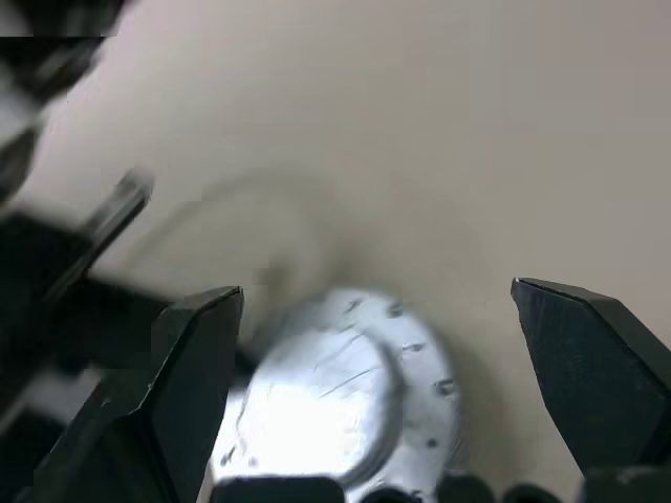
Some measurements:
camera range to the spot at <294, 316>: 17.8 cm.
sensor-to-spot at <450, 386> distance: 14.6 cm.
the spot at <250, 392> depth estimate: 16.0 cm.
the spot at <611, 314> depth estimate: 7.4 cm.
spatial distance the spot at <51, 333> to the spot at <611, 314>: 16.2 cm.
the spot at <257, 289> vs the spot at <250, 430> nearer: The spot at <250, 430>.
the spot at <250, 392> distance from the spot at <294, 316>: 3.6 cm.
